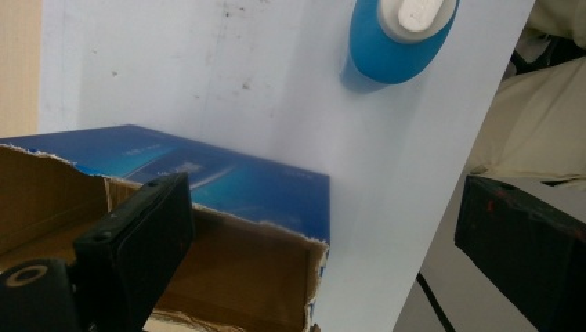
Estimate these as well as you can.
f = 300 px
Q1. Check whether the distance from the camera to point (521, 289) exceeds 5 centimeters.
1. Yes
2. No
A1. 1

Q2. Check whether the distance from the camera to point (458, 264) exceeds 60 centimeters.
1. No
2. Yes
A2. 2

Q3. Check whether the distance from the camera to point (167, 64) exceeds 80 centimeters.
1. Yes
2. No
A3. 2

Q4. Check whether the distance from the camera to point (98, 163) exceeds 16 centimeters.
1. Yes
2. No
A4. 1

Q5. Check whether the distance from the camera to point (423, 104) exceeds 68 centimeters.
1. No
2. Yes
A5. 1

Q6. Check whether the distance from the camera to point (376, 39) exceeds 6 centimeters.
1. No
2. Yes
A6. 2

